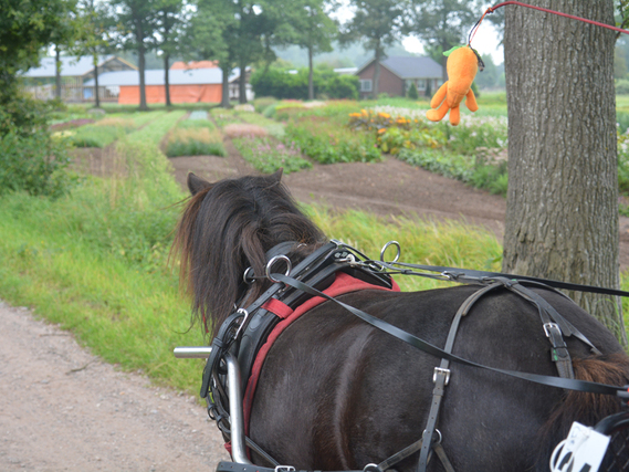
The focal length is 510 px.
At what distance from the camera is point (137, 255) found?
6.08 m

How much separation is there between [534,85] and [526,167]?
0.48 meters

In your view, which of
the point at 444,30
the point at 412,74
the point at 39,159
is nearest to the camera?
the point at 39,159

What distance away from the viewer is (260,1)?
35.9 meters

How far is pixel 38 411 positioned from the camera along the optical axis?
140 inches

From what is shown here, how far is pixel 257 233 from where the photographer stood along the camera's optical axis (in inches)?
87.5

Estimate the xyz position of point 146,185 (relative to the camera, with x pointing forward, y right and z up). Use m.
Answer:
(8.17, -2.67, 0.81)

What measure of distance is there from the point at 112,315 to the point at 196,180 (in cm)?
284

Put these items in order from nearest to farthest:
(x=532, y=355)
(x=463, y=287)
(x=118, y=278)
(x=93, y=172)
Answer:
(x=532, y=355) < (x=463, y=287) < (x=118, y=278) < (x=93, y=172)

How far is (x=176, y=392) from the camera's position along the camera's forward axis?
3748 mm

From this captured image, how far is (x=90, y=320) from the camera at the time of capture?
15.6 feet

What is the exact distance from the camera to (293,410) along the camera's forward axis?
1.73 m

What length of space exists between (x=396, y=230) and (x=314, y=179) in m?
6.48

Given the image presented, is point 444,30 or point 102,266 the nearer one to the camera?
point 102,266

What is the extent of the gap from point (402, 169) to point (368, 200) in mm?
3388

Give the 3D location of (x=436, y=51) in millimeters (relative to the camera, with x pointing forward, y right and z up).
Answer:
(41219, 9813, 14893)

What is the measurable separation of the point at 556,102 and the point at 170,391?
323 cm

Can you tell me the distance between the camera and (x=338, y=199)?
400 inches

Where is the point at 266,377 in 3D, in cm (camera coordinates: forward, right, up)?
(183, -17, -51)

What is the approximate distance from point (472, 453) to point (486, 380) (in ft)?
0.61

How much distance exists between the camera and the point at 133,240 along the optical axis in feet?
20.6

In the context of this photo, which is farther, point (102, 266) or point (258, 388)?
point (102, 266)

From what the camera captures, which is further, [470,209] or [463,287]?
[470,209]
